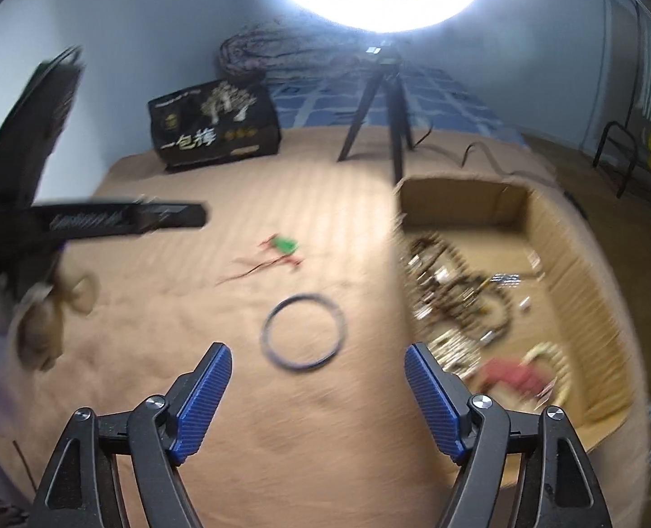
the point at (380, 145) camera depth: 441 millimeters
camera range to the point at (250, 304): 250 millimeters
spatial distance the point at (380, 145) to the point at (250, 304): 348 millimeters
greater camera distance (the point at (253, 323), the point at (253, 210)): The point at (253, 210)
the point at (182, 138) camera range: 413 millimeters
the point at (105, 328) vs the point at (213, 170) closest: The point at (105, 328)
